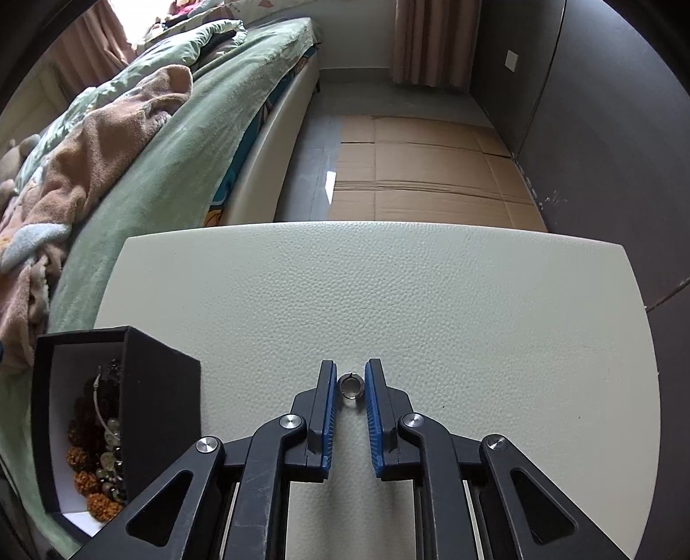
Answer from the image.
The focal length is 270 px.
Question: Give me the depth of point column 572, row 217.
Answer: 0.546 metres.

Question: Depth reading at point column 533, row 388?
Answer: 0.109 metres.

Question: How far is point column 248, row 183 from where the picture was taken?
Answer: 0.462 metres.

Question: Looking at this photo, is point column 555, row 216 or point column 285, row 429 farther from where the picture was taken?
Answer: Point column 555, row 216.

Question: Tell me how far into the scene point column 531, row 318 sits, measured from the camera.
Answer: 0.126 metres.

Question: For this image, determine the depth of point column 560, row 205.
Answer: 0.594 metres.

